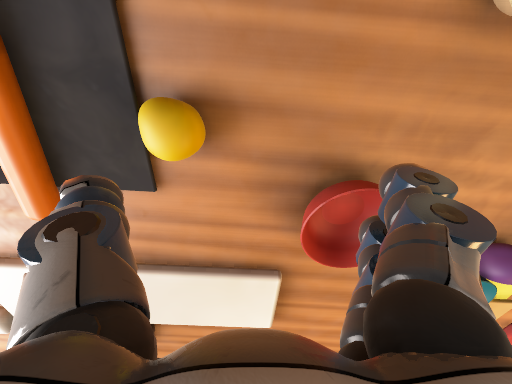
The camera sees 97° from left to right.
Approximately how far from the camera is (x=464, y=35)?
190mm

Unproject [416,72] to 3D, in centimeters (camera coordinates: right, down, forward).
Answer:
(14.5, -10.8, 20.6)

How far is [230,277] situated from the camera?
348mm

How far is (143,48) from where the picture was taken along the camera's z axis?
0.645ft

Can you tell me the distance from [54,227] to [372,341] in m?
0.091

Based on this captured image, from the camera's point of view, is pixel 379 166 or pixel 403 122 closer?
pixel 403 122

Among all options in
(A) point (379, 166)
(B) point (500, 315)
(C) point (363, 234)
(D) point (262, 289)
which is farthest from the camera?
(B) point (500, 315)

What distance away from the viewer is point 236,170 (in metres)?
0.264

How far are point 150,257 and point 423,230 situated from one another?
370 millimetres

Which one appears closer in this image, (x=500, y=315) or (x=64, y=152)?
(x=64, y=152)

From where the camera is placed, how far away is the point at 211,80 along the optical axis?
0.211 m

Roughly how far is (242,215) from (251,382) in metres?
0.276

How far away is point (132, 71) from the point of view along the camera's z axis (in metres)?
0.207

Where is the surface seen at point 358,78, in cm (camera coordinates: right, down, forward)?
(9.4, -10.4, 20.9)

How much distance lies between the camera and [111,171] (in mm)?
257

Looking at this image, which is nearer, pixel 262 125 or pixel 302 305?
pixel 262 125

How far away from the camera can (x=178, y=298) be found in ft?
1.240

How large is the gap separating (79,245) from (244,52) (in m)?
0.195

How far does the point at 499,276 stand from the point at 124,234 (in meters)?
0.441

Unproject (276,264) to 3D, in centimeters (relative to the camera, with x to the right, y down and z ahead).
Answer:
(3.2, 11.5, 36.1)

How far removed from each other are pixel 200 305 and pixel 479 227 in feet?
1.332

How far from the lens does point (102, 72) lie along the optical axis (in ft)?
0.657

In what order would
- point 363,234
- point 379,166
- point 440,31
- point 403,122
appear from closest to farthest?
1. point 363,234
2. point 440,31
3. point 403,122
4. point 379,166
